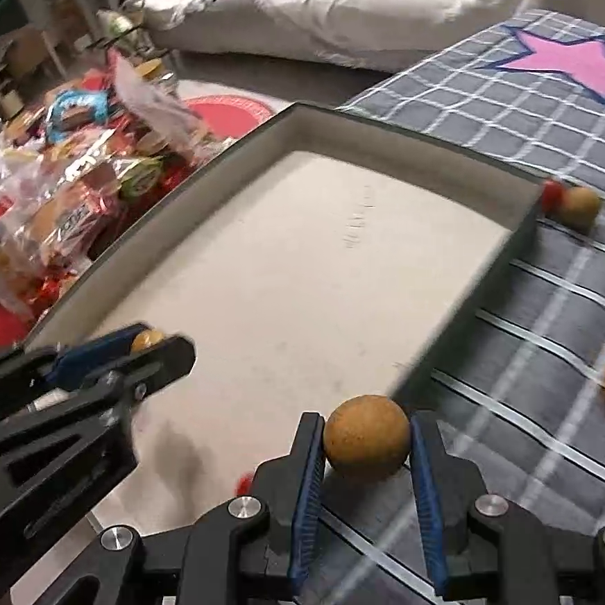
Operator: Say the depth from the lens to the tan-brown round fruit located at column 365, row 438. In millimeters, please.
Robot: 107 mm.
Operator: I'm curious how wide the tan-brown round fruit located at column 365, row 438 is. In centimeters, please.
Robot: 2.3 cm.
